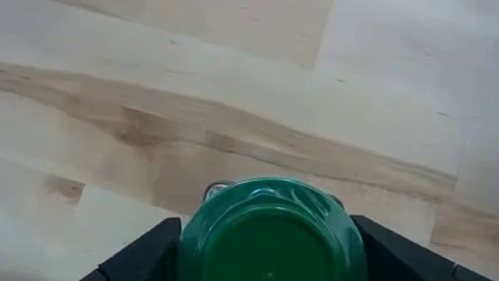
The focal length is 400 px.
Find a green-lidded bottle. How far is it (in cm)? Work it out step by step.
Position in the image: (271, 273)
Edge pixels: (177, 276), (367, 276)
Size in the image = 367 − 177 = 190 px
Real size ≈ 4.4 cm
Distance = focal length × real size ÷ size in the image = 400 × 4.4 ÷ 190 = 9.3 cm
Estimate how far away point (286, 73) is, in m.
0.200
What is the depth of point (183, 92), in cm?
20.2
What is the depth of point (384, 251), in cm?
8.4
